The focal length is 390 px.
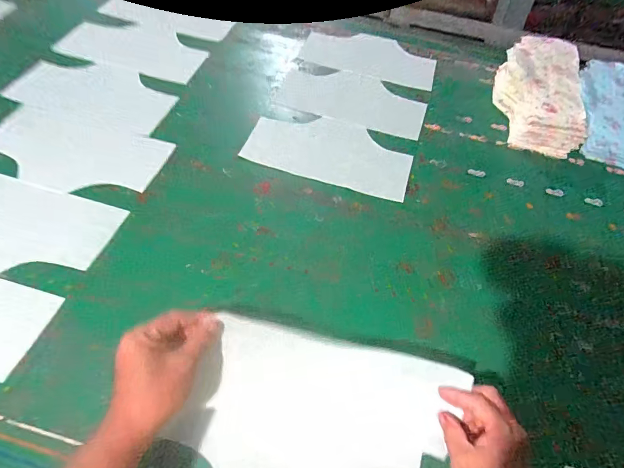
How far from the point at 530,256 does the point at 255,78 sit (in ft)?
2.253

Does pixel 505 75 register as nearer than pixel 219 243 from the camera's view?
No

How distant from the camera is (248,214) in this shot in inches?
27.36

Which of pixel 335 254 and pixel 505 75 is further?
pixel 505 75

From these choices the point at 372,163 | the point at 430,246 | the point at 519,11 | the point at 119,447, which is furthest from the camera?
the point at 519,11

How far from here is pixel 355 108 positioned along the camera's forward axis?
0.839 metres

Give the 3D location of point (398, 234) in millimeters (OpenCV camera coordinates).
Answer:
(154, 2, 668)

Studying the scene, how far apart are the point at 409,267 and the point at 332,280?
13.2 cm

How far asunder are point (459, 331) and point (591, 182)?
0.461 metres

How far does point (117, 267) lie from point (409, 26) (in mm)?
957

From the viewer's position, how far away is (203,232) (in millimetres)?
672

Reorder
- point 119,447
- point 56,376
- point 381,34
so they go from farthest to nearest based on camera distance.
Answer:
1. point 381,34
2. point 56,376
3. point 119,447

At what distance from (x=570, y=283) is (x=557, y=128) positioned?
342 millimetres

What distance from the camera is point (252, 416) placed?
0.505 m

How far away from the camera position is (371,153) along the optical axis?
78.0cm

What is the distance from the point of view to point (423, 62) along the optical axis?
93.0 cm

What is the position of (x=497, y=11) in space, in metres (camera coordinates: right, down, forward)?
(0.722, -0.865, 1.441)

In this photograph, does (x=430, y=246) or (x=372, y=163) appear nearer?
(x=430, y=246)

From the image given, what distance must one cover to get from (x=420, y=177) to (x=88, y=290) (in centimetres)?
59.2

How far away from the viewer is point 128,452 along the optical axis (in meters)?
0.370

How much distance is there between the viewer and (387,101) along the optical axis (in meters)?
0.845

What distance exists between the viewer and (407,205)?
2.294 feet

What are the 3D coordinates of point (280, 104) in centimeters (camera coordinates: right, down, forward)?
(-6.6, -28.2, 84.5)
